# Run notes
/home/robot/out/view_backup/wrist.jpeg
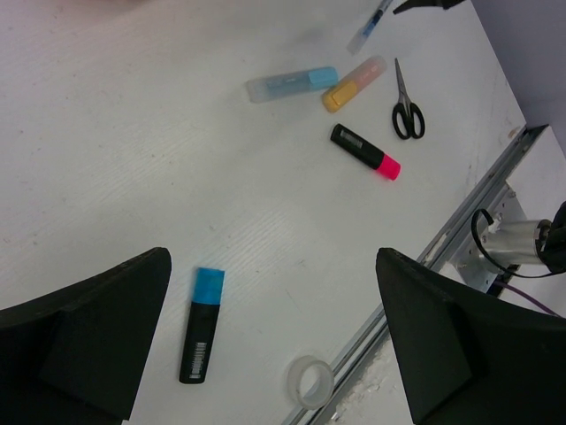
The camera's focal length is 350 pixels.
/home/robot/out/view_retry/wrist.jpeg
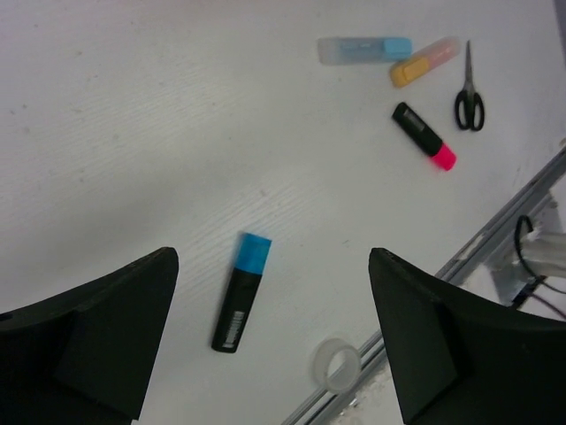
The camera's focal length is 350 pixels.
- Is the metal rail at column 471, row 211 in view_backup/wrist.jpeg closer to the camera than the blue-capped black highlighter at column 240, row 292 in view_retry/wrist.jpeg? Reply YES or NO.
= NO
